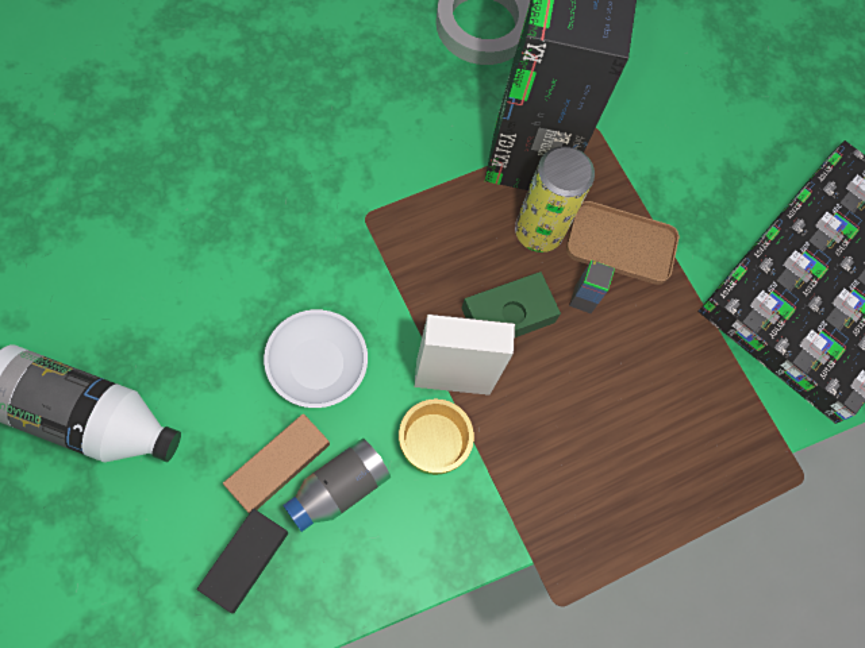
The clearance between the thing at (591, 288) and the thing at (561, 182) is 44 mm.
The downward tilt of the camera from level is 70°.
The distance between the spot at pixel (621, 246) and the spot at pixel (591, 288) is 105 mm.
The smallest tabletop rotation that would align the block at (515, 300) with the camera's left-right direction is 22°.
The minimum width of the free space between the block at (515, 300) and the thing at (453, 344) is 18 mm.
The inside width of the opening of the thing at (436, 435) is 61 mm.
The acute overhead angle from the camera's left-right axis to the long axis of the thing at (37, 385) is 20°.
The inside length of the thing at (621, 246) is 110 mm.
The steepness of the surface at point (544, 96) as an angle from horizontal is 90°.
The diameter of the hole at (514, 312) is 24 mm.
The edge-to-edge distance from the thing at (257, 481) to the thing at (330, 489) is 12 mm.
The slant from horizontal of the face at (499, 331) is 0°.
